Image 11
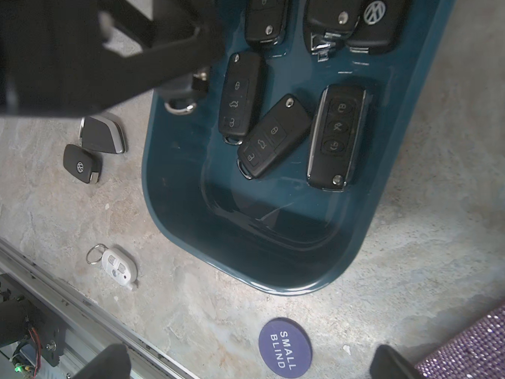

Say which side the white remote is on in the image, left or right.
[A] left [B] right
[A]
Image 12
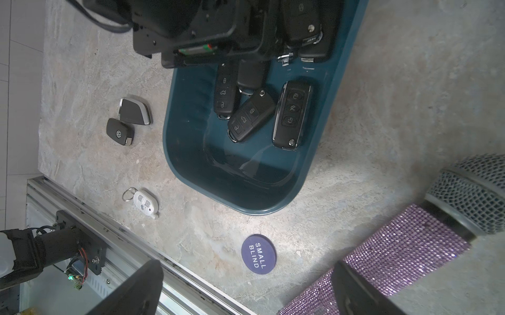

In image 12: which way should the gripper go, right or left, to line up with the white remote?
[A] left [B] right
[A]
